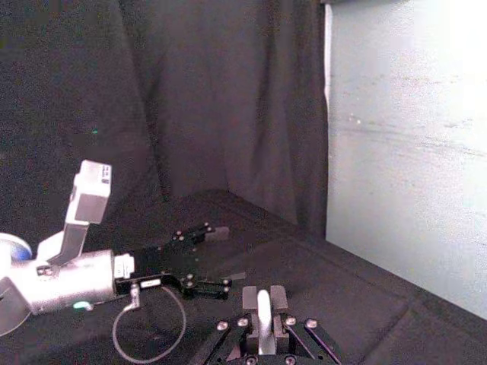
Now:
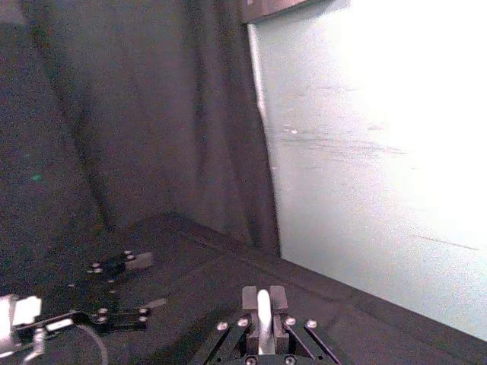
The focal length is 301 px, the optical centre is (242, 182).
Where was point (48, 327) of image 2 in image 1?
[141, 284]
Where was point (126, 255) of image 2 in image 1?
[206, 226]
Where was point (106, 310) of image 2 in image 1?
[191, 276]
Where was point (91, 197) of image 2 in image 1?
[153, 165]
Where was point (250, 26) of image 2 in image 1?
[327, 6]
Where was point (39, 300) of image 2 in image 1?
[132, 258]
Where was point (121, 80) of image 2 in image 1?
[193, 53]
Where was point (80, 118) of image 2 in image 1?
[151, 87]
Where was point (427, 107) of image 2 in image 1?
out of view
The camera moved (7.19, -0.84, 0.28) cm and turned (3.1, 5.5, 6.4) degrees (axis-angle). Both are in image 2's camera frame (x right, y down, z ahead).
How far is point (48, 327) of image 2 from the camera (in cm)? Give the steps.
Same point in image 1: (141, 284)
Lens distortion: small
Without the rotation = (141, 284) rotated by (-3.1, -5.5, -6.4) degrees = (119, 320)
Shift in x = 119 - 48 = 71 px
Pixels from centre = 119 - 242 = -123 px
Depth = (focal length * move right - pixels from centre * move ahead) / shift = (301 * 7.19 - (-123) * 0.28) / 71 = (2164.19 - (-34.44)) / 71 = 2198.63 / 71 = 31.0 cm
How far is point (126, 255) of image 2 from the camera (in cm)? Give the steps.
Same point in image 1: (206, 226)
Lens distortion: small
Without the rotation = (206, 226) rotated by (-3.1, -5.5, -6.4) degrees = (182, 249)
Shift in x = 182 - 126 = 56 px
Pixels from centre = 182 - 242 = -60 px
Depth = (focal length * move right - pixels from centre * move ahead) / shift = (301 * 7.19 - (-60) * 0.28) / 56 = (2164.19 - (-16.8)) / 56 = 2180.99 / 56 = 38.9 cm
